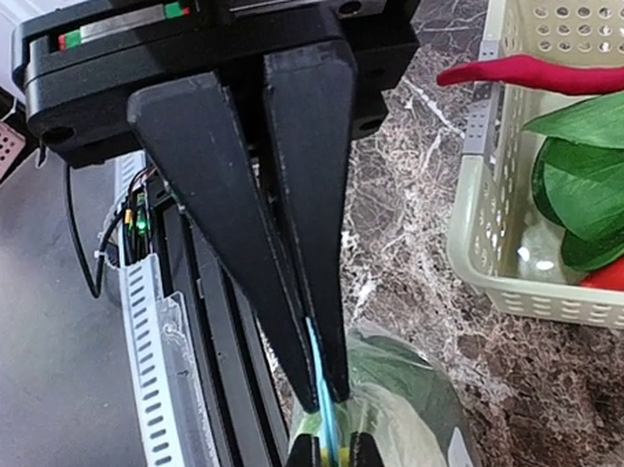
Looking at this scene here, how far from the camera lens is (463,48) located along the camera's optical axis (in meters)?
0.353

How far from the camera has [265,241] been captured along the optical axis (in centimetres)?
9.4

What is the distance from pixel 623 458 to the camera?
0.629 feet

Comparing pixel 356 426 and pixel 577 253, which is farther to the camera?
pixel 577 253

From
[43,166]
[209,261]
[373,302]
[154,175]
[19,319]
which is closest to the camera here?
[373,302]

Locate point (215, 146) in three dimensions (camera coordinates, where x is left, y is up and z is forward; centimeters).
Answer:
(1.9, 1.7, 8.9)

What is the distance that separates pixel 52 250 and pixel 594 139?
54.3cm

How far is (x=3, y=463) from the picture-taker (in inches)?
15.80

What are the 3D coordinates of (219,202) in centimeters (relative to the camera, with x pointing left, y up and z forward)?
(1.8, 0.6, 9.1)

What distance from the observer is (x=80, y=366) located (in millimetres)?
401

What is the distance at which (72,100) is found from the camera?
8.4cm

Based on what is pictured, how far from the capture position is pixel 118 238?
0.447 metres

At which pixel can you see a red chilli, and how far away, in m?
[595,74], 0.230 m

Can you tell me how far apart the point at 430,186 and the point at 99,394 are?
0.328 meters

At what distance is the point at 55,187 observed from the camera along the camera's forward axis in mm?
562

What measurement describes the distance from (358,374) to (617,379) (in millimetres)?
178

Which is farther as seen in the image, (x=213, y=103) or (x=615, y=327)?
(x=615, y=327)

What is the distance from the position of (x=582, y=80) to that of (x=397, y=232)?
15.5 cm
